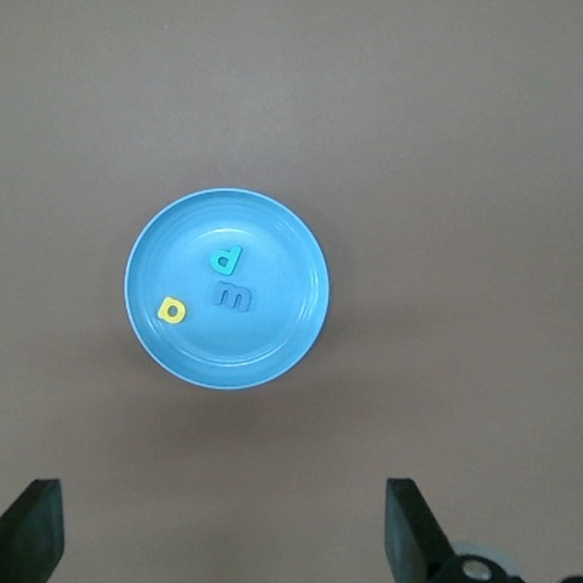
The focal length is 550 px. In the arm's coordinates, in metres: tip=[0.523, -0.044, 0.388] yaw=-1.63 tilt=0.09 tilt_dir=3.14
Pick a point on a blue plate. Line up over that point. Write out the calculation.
Blue plate: pixel (225, 280)
Going straight down, the gripper lands at: (248, 277)
Error right in the picture ~ -0.022 m
Error up in the picture ~ -0.002 m
Picture right, in the arm's axes = (cos(yaw), sin(yaw)) = (cos(-1.63), sin(-1.63)) = (-0.059, -0.998)
Picture up, in the arm's axes = (-sin(yaw), cos(yaw)) = (0.998, -0.059)
Move = error right * picture right + error up * picture up = -0.022 * (-0.059, -0.998) + (-0.002) * (0.998, -0.059) = (-0.001, 0.022) m
Target = tip + move = (0.523, -0.044) + (-0.001, 0.022) = (0.522, -0.022) m
Distance to move = sqrt((-0.001)**2 + 0.022**2) = 0.022 m
Lined up already (within 0.02 m)? 0.022 >= 0.02, so no
